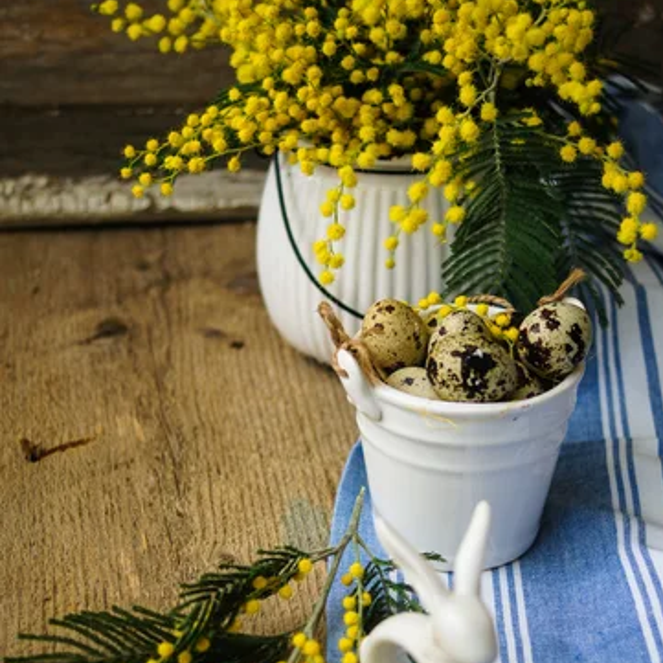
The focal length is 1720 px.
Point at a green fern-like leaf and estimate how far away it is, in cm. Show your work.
Position in the image: (531, 217)
Endpoints: (522, 116), (537, 302)
Size in the image = √((537 − 522)² + (302 − 116)²) = 187 px
Actual size ≈ 6.8 cm
Distance = focal length × actual size / size in the image = 1720 × 6.8 / 187 = 62.5 cm
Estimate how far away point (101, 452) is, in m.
0.673
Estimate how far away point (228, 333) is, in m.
0.770
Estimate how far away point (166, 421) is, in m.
0.696
